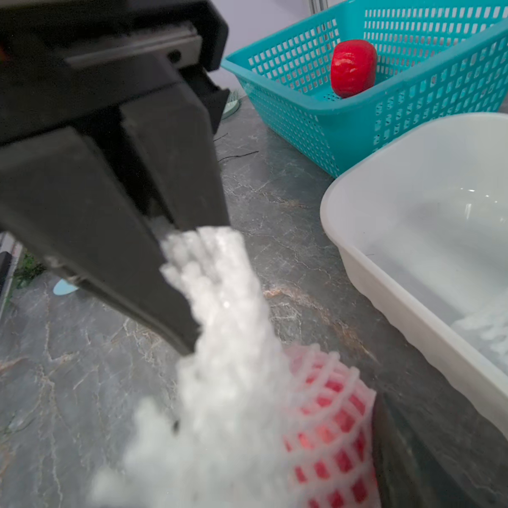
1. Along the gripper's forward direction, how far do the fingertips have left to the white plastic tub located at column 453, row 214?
approx. 163 mm
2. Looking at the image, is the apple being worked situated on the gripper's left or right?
right
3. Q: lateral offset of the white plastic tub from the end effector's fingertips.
right: 134 mm
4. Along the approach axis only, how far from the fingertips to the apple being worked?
approx. 403 mm
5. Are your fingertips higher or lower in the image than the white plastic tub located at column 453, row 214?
lower
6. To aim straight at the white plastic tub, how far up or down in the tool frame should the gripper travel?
up: 4 mm
